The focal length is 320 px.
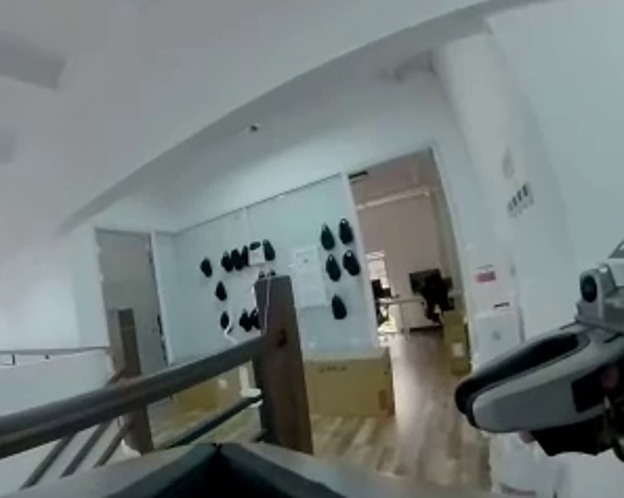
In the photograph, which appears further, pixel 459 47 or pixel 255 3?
pixel 459 47

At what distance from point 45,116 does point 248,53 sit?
256.7cm

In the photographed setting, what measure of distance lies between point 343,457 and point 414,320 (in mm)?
4503

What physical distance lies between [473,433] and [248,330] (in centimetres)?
254.6

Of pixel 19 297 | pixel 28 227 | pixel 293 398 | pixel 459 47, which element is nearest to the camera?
pixel 293 398

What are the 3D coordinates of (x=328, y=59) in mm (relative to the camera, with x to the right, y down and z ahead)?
(109, -831, 1358)

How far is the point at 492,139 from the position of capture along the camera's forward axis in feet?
6.57

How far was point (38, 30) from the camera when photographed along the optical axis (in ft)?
5.87

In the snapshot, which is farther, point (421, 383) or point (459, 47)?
point (421, 383)

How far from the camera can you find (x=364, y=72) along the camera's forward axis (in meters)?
1.48

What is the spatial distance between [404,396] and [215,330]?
2347 mm

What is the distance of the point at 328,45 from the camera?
4.461 ft

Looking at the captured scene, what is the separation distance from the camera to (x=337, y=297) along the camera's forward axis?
3.33 meters

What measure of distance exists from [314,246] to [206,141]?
1906 mm

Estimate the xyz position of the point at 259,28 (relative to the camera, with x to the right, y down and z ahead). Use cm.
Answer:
(-20.4, -114.9, 149.7)

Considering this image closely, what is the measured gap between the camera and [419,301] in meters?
6.13

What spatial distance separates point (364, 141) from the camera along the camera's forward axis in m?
3.35

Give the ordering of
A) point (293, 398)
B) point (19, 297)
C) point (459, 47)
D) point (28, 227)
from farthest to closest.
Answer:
point (19, 297) > point (28, 227) > point (459, 47) > point (293, 398)

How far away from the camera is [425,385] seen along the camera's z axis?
3.23 m

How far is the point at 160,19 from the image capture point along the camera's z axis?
5.886 ft

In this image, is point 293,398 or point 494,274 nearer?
point 293,398

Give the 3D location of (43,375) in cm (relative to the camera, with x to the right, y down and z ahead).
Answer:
(-167.7, 79.8, 142.5)

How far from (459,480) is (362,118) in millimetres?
3190
